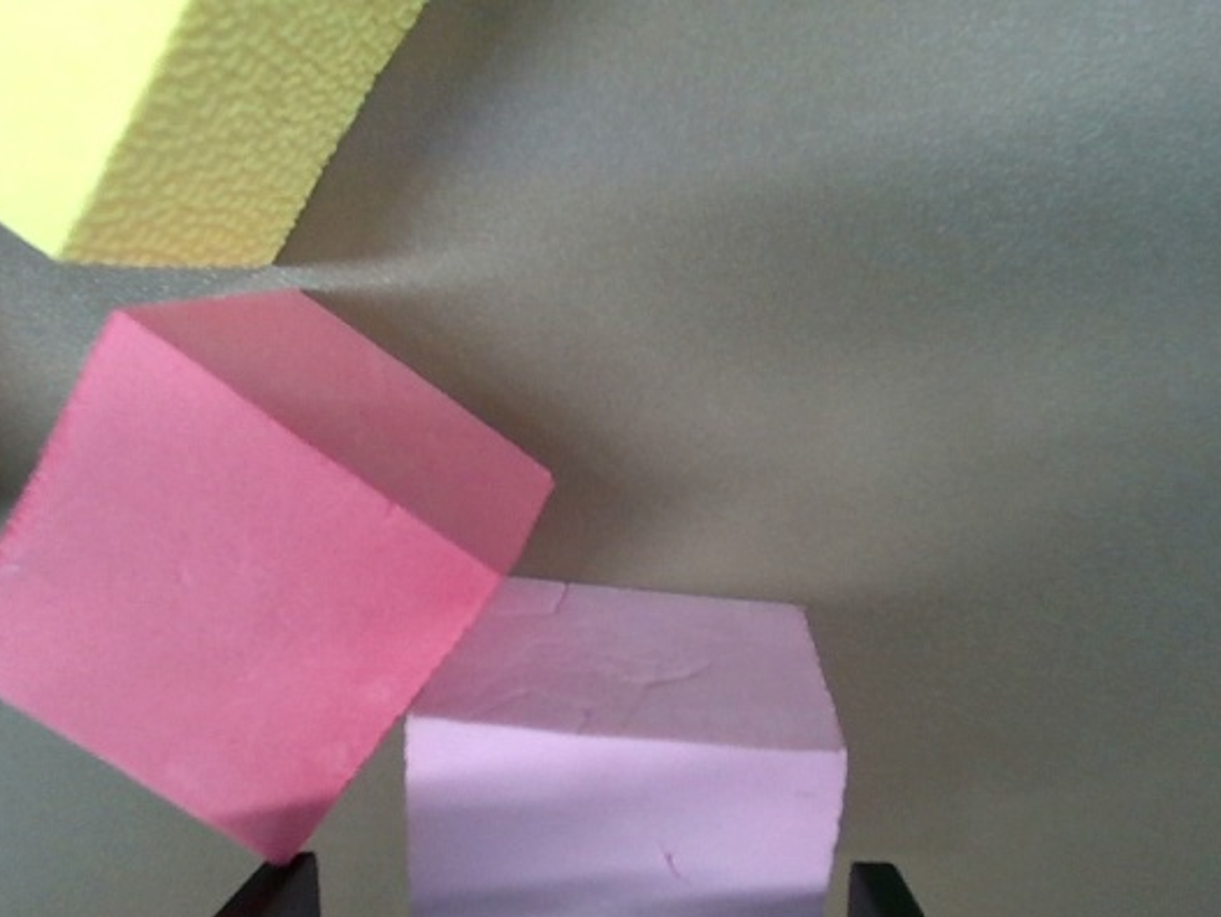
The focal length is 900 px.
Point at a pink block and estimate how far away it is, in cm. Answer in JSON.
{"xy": [265, 523], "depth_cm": 11.9}
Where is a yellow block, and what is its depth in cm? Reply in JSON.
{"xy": [140, 133], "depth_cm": 10.7}
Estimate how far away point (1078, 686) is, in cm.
18.6
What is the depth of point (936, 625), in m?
0.183
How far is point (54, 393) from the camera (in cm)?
17.6
